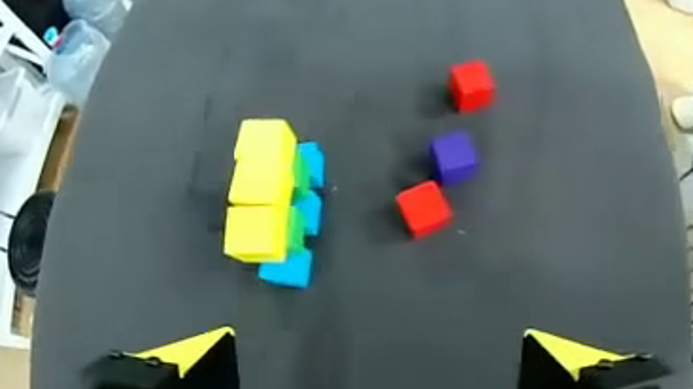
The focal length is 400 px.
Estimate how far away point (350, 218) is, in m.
0.325
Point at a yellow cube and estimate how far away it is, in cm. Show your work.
Location: (255, 229)
Edge pixels: (255, 206), (255, 261)
Span in pixels = 261 − 206 = 55 px
True span ≈ 3.4 cm
Depth = focal length × true span ÷ span in pixels = 400 × 3.4 ÷ 55 = 24.7 cm
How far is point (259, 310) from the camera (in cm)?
30.5
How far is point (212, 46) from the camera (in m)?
0.415
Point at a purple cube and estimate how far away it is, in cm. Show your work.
Location: (454, 152)
Edge pixels: (448, 132), (460, 180)
Span in pixels = √((460 − 448)² + (180 − 132)²) = 49 px
True span ≈ 3.9 cm
Depth = focal length × true span ÷ span in pixels = 400 × 3.9 ÷ 49 = 31.8 cm
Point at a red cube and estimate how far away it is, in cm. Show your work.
Location: (469, 82)
Edge pixels: (465, 62), (477, 108)
Span in pixels = √((477 − 465)² + (108 − 62)²) = 48 px
True span ≈ 4.1 cm
Depth = focal length × true span ÷ span in pixels = 400 × 4.1 ÷ 48 = 34.2 cm
